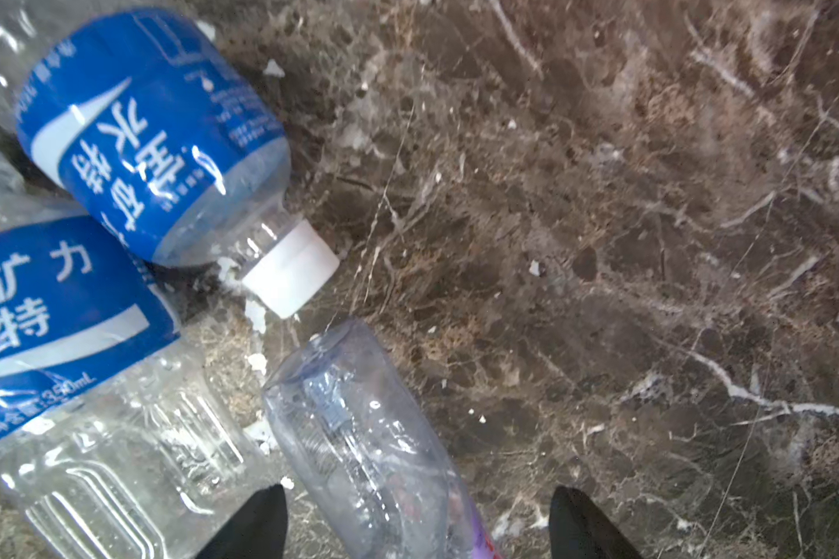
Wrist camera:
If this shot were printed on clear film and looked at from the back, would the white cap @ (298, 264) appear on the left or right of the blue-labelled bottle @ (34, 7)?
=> Left
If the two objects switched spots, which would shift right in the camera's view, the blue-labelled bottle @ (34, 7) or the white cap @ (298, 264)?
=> The blue-labelled bottle
